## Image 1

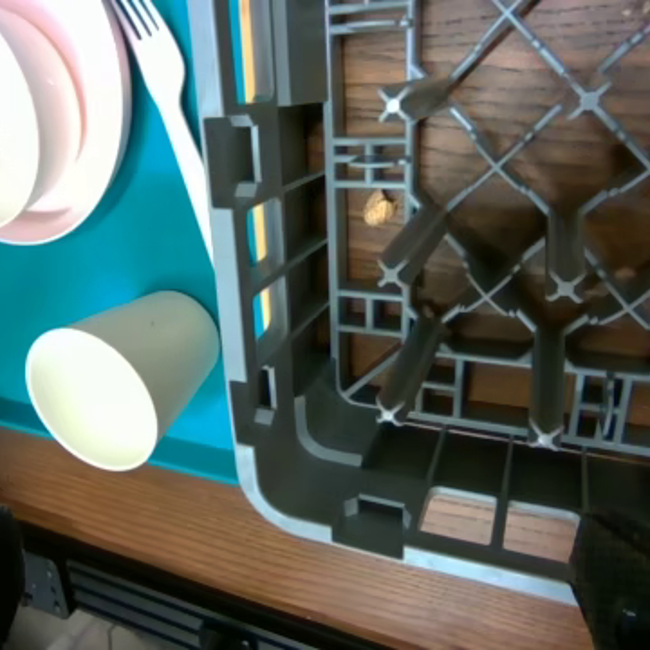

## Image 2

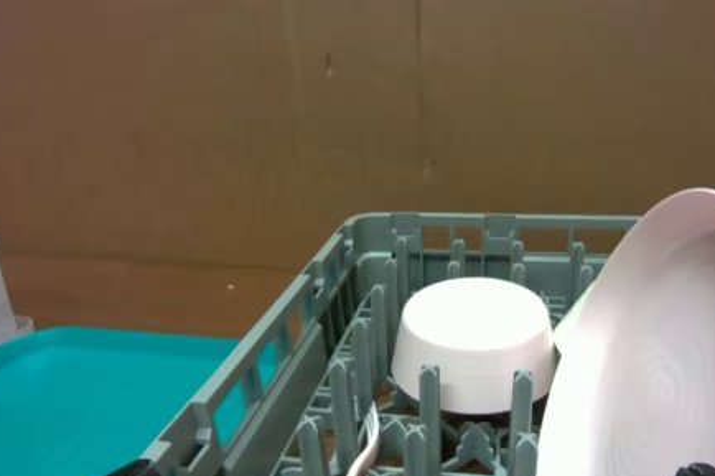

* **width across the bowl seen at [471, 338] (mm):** 101
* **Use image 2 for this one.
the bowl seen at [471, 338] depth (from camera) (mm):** 327
